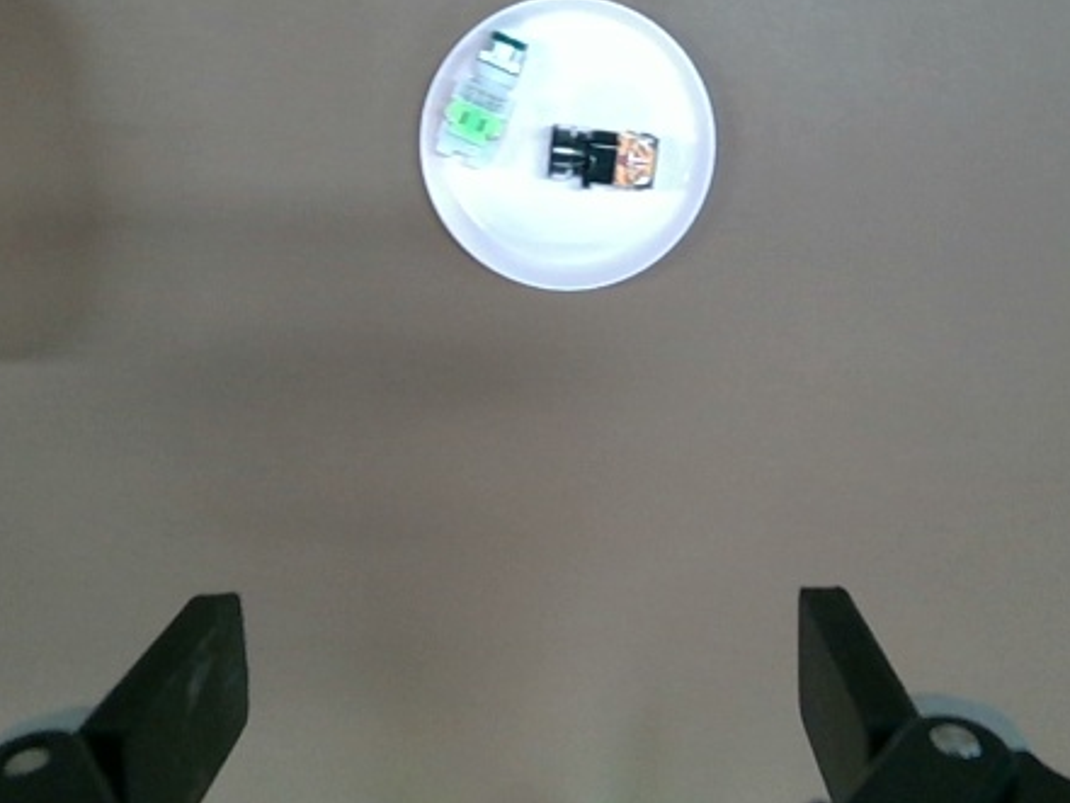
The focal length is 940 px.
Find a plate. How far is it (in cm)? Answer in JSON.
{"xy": [602, 69], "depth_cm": 59.5}
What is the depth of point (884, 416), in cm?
63.6
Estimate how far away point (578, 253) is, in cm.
61.7
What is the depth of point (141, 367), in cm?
63.3
